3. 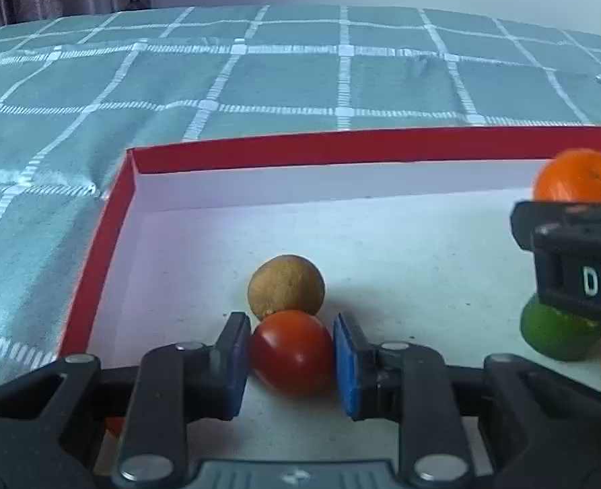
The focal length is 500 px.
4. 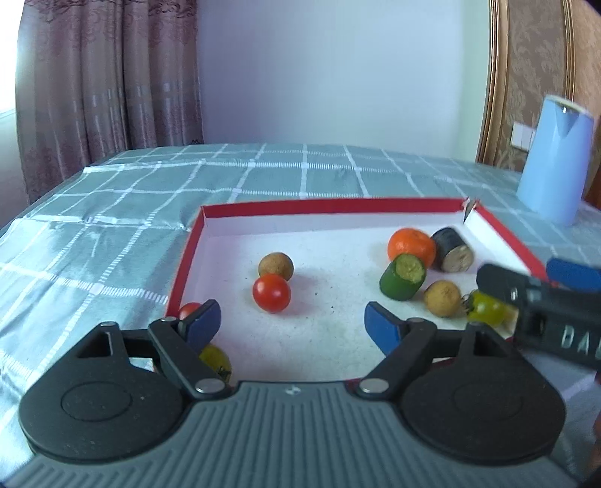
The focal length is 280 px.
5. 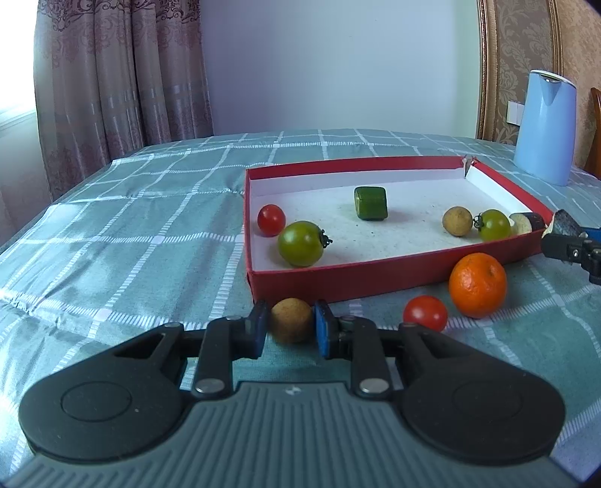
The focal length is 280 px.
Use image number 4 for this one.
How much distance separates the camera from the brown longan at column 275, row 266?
211 millimeters
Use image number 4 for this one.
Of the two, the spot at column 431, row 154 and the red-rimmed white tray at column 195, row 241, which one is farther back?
the spot at column 431, row 154
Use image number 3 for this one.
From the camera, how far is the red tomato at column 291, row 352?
141 millimeters
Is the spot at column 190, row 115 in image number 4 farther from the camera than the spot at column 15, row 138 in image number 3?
yes
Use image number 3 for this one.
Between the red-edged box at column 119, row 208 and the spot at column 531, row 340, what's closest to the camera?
the spot at column 531, row 340
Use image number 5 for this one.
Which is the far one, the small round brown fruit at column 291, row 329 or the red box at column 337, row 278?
the red box
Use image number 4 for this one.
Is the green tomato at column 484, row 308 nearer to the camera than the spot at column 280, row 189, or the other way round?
the green tomato at column 484, row 308
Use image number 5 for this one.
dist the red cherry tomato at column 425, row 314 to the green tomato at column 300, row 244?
98 millimeters
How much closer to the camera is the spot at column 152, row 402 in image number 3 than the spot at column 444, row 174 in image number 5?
270 millimeters
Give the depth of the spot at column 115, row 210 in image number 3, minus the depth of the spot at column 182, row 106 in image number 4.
-941 millimeters
